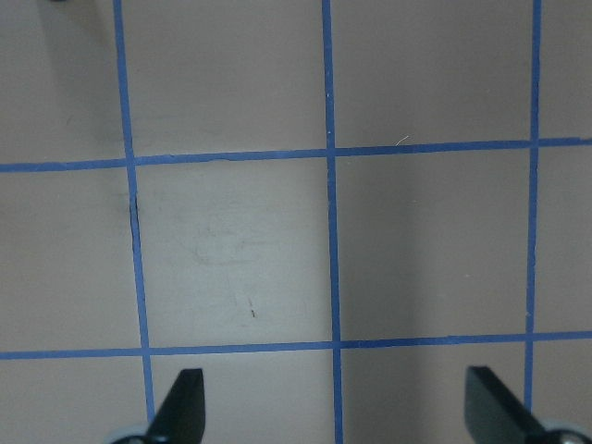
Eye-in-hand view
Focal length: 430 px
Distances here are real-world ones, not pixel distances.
Query: Kindly provide the distance between pixel [71, 344] and pixel [483, 381].
Result: 548 millimetres
Query: Estimate the distance that separates pixel [455, 57] and pixel [134, 413].
Result: 594 millimetres
Query: From the camera, how far is pixel [155, 299]?
Result: 535 millimetres
Query: When you look at this photo, can you tell me which of the two, pixel [483, 381] or pixel [33, 321], is positioned farther away from the camera that took it?
Result: pixel [33, 321]
